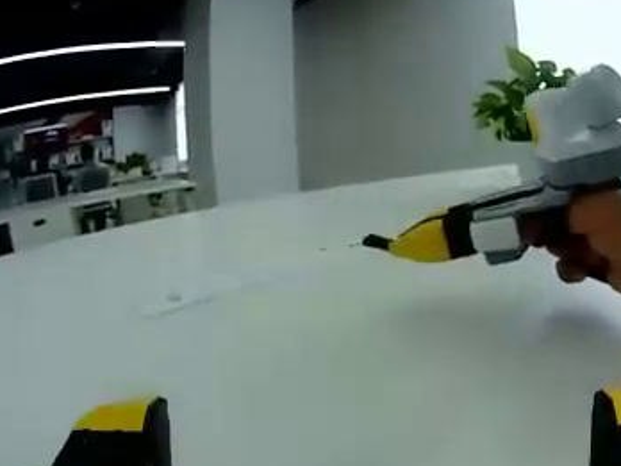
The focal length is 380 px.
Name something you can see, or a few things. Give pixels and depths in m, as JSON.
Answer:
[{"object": "strip", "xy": [175, 302], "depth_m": 0.355}, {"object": "potted plant", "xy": [513, 102], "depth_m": 0.738}]

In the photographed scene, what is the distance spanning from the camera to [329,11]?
2849mm

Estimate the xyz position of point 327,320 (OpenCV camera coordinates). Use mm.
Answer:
(12, 69, 294)

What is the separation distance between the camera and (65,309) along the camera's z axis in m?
0.348

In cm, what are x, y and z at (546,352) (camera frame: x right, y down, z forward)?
(14.9, 7.9, 20.1)

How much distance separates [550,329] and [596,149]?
133 millimetres

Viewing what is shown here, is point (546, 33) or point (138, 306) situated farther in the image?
point (546, 33)

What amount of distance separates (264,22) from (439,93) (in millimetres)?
1265

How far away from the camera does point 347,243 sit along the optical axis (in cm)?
50.4

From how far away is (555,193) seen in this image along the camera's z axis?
0.638ft

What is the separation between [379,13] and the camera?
246.5 cm

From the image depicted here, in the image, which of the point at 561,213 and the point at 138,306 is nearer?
the point at 561,213

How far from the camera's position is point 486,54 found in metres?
1.931

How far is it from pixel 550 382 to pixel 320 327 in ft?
0.556

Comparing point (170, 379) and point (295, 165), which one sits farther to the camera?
point (295, 165)

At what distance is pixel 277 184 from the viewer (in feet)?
8.290

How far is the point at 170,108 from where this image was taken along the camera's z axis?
5012 mm

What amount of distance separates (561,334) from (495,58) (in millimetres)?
2212
